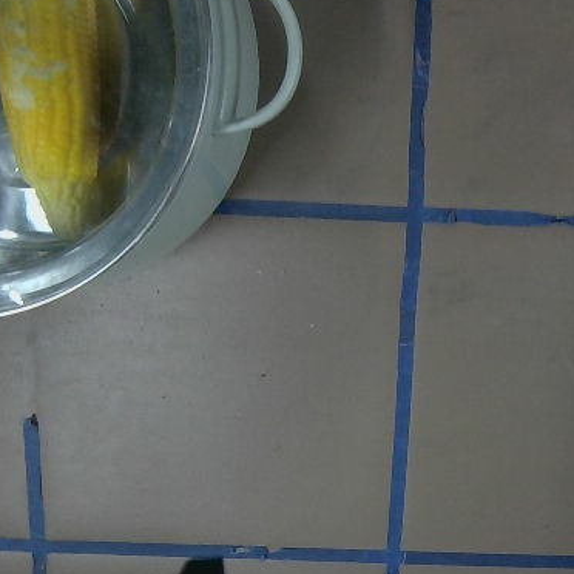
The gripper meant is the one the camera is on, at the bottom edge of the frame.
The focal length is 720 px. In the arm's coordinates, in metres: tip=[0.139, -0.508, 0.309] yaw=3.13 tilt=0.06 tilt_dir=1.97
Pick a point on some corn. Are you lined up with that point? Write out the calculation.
Corn: pixel (45, 64)
Spot straight below the gripper: (392, 319)
Error right in the picture ≈ -0.164 m
Error up in the picture ≈ 0.146 m
Picture right, in the arm's axes = (cos(yaw), sin(yaw)) = (cos(3.13), sin(3.13)) = (-1.000, 0.012)
Picture up, in the arm's axes = (-sin(yaw), cos(yaw)) = (-0.012, -1.000)
Move = error right × picture right + error up × picture up = -0.164 × (-1.000, 0.012) + 0.146 × (-0.012, -1.000) = (0.162, -0.148) m
Goal = tip + move = (0.139, -0.508) + (0.162, -0.148) = (0.301, -0.656) m
Length of the move = √(0.162² + (-0.148)²) = 0.219 m
Lined up (within 0.02 m)? 0.219 ≥ 0.02, so no
